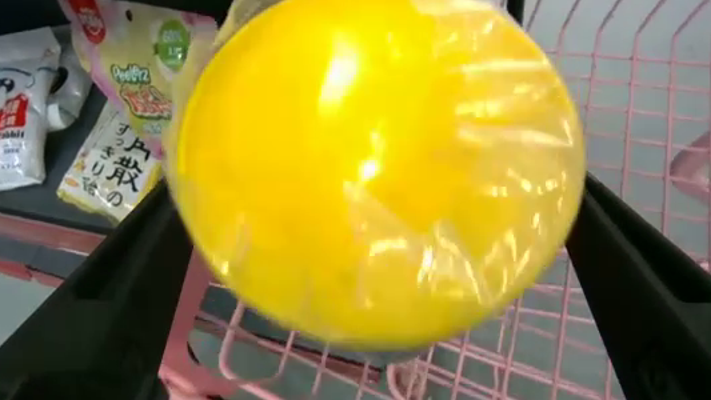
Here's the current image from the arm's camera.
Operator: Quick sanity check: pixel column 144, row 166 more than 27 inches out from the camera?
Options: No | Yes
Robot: No
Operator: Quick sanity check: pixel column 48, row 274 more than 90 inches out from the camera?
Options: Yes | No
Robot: No
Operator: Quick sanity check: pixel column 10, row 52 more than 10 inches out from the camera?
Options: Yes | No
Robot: Yes
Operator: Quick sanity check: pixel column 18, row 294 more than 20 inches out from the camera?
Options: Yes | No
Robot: Yes
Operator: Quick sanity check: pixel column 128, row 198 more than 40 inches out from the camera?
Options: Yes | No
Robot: No
